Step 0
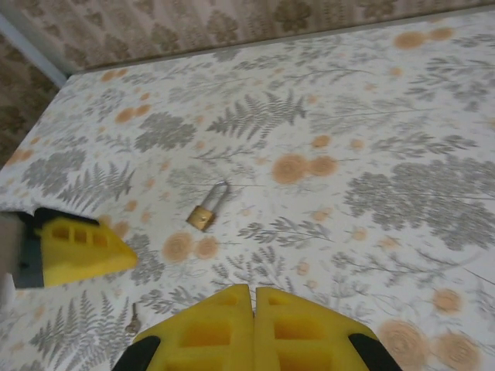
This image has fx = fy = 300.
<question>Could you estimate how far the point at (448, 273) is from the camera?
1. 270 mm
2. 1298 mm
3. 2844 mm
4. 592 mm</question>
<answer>1. 270 mm</answer>
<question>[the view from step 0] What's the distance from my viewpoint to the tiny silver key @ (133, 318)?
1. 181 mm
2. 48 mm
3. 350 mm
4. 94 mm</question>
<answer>3. 350 mm</answer>
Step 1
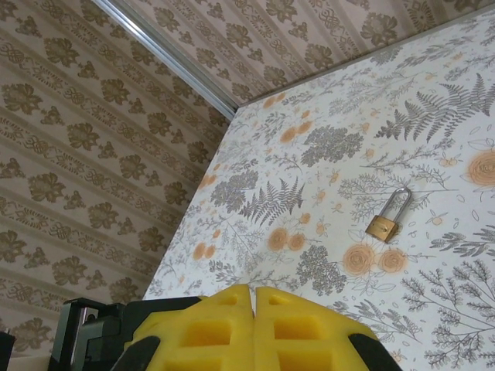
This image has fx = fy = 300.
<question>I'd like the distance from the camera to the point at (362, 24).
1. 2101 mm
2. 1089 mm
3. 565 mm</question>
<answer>3. 565 mm</answer>
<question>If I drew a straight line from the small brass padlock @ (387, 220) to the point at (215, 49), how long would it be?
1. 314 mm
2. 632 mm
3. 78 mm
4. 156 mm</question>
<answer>2. 632 mm</answer>
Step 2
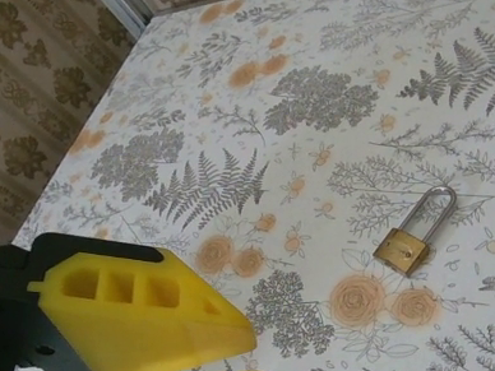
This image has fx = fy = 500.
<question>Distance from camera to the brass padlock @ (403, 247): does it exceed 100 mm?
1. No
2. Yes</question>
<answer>2. Yes</answer>
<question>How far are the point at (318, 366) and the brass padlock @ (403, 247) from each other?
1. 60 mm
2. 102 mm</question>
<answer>2. 102 mm</answer>
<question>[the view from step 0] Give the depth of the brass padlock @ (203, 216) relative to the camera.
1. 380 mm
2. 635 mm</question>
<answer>1. 380 mm</answer>
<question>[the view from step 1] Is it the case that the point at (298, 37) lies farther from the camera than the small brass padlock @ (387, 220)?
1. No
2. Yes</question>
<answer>2. Yes</answer>
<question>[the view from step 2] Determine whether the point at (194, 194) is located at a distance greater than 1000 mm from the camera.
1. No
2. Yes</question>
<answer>1. No</answer>
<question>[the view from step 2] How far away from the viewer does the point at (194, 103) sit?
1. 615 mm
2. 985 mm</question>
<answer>1. 615 mm</answer>
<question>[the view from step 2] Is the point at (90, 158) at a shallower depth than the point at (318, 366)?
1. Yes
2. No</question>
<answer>2. No</answer>
